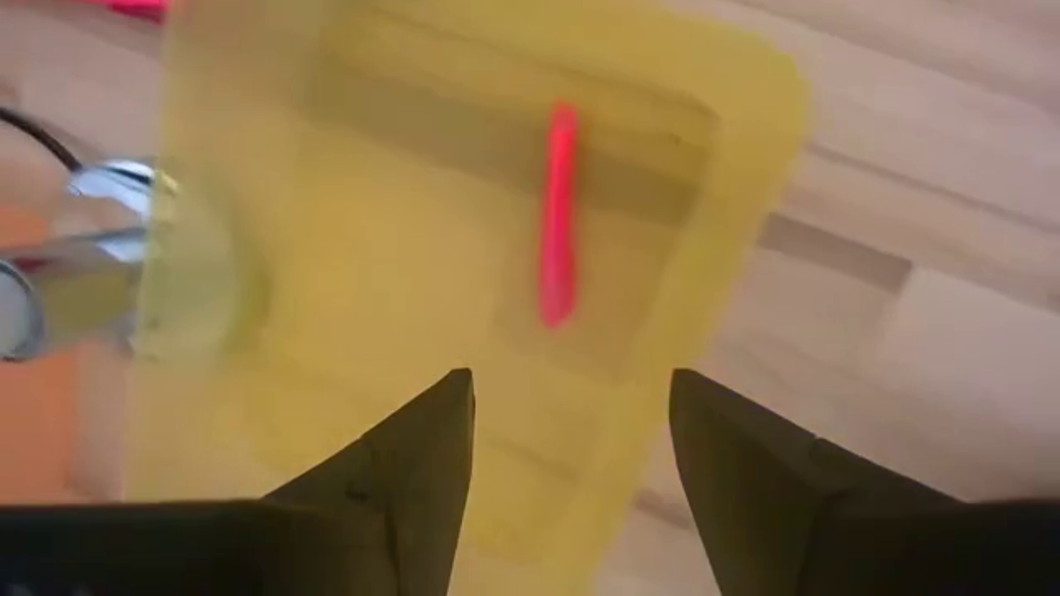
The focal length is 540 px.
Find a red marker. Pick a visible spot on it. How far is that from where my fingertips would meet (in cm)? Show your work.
Where the fingertips would meet: pixel (576, 394), depth ≈ 10.9 cm
Red marker: pixel (557, 247), depth ≈ 22.2 cm
Ahead = object depth - fingertip depth = 22.2 - 10.9 = 11.3 cm
Right of the fingertips ≈ 0.3 cm
Down from the fingertips ≈ -4.1 cm
Straight-line distance = √(ahead² + right² + down²) = √(11.3² + 0.3² + (-4.1)²) = 12.0 cm
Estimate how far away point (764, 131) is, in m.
0.203
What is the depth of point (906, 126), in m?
0.195
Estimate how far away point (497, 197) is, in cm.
22.6
